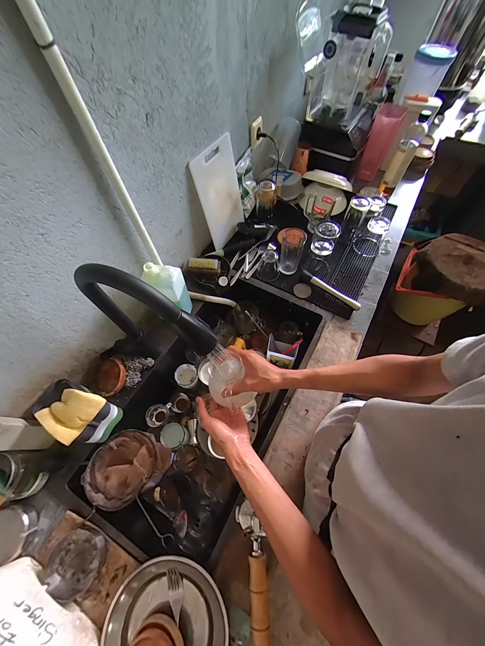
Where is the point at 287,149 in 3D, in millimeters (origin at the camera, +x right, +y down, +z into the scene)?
(207, -807, 1134)

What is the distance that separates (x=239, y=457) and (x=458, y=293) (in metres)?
1.16

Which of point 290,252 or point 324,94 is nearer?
point 290,252

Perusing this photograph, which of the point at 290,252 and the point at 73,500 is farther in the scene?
the point at 290,252

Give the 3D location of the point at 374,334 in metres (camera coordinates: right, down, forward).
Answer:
(0.805, 0.068, 1.482)

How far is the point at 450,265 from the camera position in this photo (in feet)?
3.46

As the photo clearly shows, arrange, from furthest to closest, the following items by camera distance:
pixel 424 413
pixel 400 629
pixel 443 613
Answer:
pixel 424 413
pixel 400 629
pixel 443 613

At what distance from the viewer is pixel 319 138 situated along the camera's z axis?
1.05m

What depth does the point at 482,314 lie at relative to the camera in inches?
58.47

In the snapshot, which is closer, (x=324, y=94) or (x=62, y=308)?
(x=62, y=308)

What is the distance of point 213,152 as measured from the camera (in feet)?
2.31

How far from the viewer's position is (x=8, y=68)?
0.980 ft

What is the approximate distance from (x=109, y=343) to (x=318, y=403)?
578mm

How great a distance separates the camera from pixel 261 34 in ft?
2.21

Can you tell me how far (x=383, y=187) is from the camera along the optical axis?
101.0cm

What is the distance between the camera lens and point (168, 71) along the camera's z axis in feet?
1.59

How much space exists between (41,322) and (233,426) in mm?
439

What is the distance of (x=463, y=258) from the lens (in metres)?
1.06

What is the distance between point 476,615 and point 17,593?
25.60 inches

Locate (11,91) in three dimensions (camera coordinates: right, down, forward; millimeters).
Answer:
(-294, -295, 310)

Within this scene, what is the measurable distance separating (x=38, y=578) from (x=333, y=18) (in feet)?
5.29

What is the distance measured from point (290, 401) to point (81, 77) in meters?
0.73

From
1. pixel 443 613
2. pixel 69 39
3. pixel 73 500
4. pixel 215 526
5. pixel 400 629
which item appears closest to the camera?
pixel 443 613
